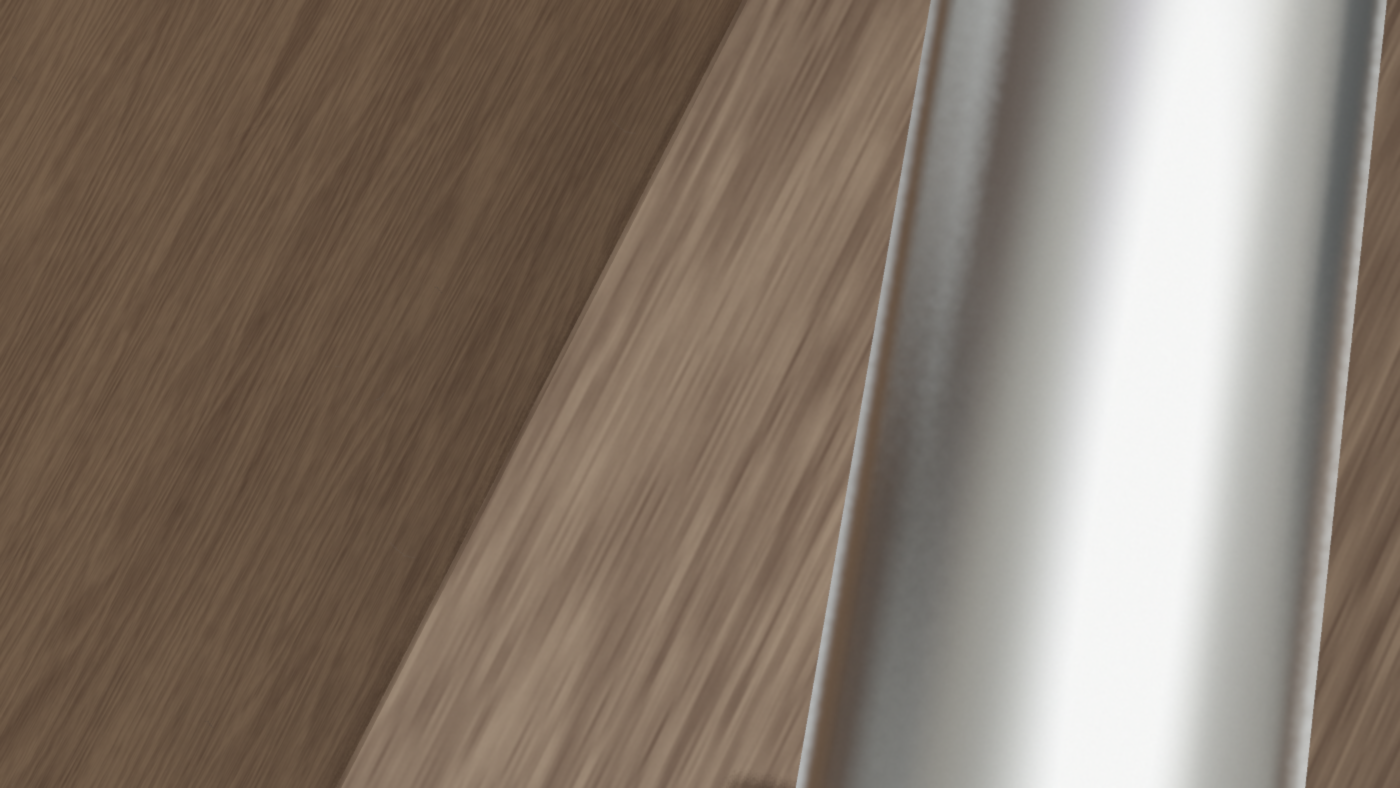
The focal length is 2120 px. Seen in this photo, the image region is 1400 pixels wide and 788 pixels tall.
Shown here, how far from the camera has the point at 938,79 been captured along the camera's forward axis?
309mm

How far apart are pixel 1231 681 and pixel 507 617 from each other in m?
0.506

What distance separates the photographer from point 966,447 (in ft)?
0.908

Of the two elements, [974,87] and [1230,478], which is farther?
[974,87]

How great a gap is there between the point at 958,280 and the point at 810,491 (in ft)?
1.559

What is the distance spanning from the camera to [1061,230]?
0.924 feet

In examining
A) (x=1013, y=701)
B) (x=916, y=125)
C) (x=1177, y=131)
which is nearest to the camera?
(x=1013, y=701)

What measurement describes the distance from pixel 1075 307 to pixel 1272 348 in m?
0.027

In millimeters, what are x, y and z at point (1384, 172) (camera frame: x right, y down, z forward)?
(252, -82, 781)

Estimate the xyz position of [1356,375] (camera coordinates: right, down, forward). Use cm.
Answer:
(23.8, -0.7, 77.0)

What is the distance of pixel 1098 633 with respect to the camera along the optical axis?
264 millimetres

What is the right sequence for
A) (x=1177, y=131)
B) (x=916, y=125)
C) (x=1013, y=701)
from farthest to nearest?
1. (x=916, y=125)
2. (x=1177, y=131)
3. (x=1013, y=701)

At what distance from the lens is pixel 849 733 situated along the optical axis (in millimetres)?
276

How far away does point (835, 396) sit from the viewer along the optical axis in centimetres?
76.6

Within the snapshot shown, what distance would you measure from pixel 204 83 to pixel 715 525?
2.962 ft

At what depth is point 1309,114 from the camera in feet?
0.951

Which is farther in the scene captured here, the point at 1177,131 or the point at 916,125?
the point at 916,125

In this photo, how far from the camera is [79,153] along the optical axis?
60.21 inches

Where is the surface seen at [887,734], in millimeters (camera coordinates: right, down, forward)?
(24, 43, 271)

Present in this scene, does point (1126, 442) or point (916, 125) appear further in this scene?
point (916, 125)

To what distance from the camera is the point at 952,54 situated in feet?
1.002

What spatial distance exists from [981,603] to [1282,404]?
0.049 meters

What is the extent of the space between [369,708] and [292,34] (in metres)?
0.490
